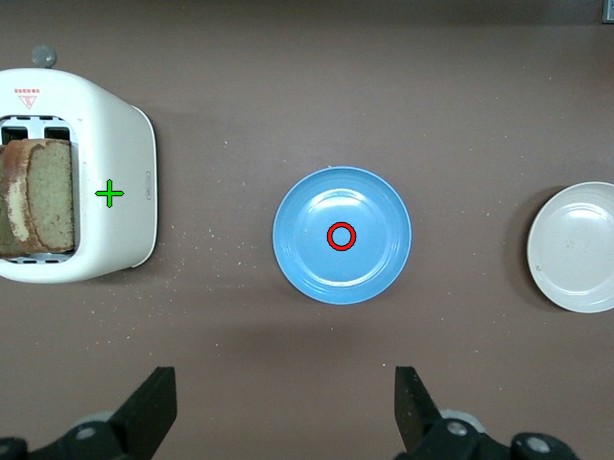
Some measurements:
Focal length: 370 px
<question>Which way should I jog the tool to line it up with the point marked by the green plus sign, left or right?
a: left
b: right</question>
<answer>a</answer>
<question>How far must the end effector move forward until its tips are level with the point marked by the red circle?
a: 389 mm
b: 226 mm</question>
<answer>a</answer>
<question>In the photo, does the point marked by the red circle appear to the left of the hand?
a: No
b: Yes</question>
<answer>a</answer>
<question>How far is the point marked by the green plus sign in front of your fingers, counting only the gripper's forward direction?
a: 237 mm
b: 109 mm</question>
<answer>a</answer>
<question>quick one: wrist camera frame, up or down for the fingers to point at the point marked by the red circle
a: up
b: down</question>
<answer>a</answer>
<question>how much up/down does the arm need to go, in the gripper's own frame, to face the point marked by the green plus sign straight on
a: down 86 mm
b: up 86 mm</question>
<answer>b</answer>
